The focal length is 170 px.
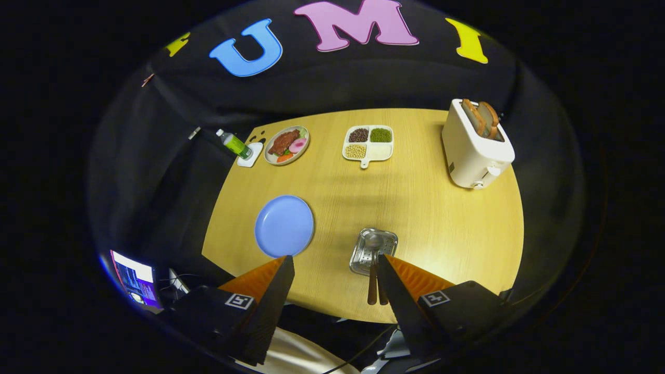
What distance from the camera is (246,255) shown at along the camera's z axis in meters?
0.481

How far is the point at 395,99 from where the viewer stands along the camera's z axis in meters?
0.579

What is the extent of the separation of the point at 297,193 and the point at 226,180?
1.511ft

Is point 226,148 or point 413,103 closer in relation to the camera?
point 413,103

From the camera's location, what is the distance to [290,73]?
52.2 centimetres

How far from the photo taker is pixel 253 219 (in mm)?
546

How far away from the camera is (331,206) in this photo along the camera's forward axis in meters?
0.466

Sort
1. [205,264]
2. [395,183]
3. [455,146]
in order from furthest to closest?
[205,264], [395,183], [455,146]

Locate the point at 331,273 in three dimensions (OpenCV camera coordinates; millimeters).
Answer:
(-4, 243, 369)

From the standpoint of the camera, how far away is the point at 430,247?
12.38 inches

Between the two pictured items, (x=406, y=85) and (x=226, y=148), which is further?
(x=226, y=148)

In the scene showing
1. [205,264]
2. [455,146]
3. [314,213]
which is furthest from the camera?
[205,264]

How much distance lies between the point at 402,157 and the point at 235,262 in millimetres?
683

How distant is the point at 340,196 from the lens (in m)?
0.472

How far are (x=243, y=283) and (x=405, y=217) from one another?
1.215ft

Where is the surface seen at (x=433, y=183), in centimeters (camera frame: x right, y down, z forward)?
(25.8, -1.3, 38.5)

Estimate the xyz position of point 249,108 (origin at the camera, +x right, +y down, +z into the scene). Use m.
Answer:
(-0.448, -0.492, 0.751)

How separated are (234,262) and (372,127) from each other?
73.4cm

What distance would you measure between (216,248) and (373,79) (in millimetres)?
984

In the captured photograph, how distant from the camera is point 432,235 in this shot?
0.326 m

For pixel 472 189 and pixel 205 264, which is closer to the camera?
pixel 472 189

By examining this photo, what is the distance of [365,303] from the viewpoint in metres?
0.298

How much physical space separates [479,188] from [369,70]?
22.35 inches
